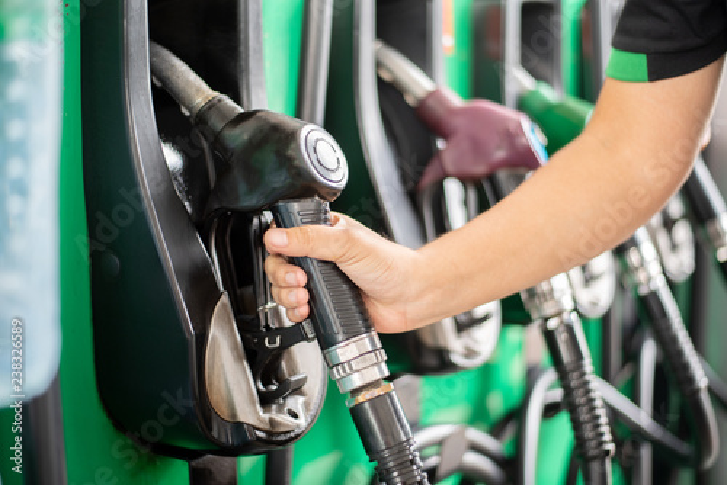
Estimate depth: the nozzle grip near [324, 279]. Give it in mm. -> 867 mm.
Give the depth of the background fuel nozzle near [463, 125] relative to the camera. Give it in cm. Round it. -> 114 cm.
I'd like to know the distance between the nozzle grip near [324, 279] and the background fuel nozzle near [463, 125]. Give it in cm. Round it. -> 34 cm.
